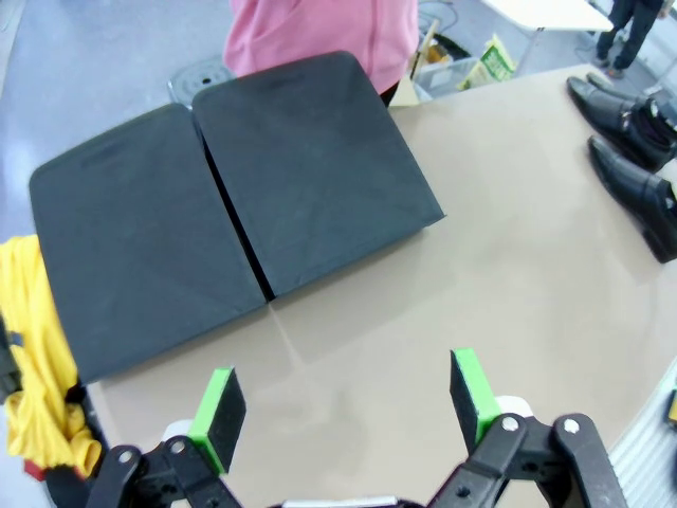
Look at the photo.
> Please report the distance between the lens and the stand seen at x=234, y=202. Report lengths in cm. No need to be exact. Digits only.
38
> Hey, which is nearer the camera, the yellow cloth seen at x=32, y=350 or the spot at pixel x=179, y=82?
yellow cloth seen at x=32, y=350
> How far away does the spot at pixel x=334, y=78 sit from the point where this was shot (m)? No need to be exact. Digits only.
0.43
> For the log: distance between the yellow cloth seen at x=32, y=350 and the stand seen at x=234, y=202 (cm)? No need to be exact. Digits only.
57
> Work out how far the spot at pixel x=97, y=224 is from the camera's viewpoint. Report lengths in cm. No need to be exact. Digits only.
34
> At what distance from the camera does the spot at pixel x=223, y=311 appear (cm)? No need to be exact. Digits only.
36
